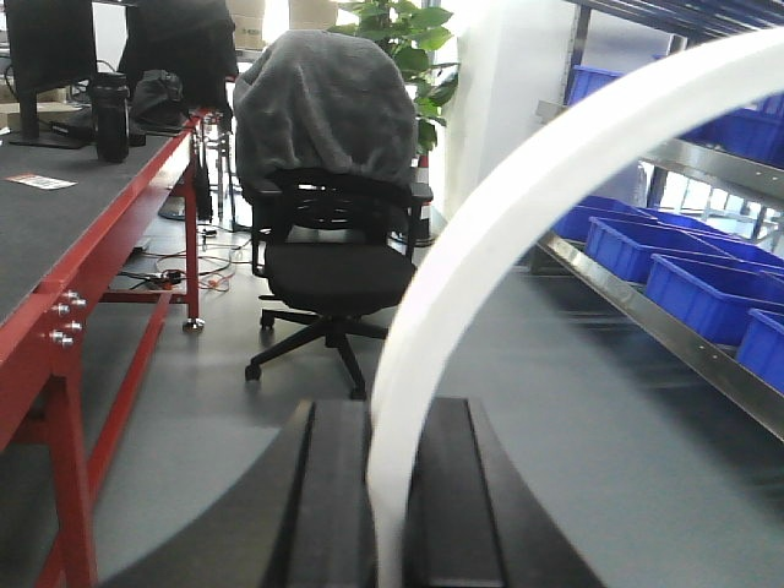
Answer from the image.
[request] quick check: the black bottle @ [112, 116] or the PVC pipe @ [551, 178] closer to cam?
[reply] the PVC pipe
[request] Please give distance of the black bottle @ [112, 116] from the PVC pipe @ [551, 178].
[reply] 156.9 centimetres
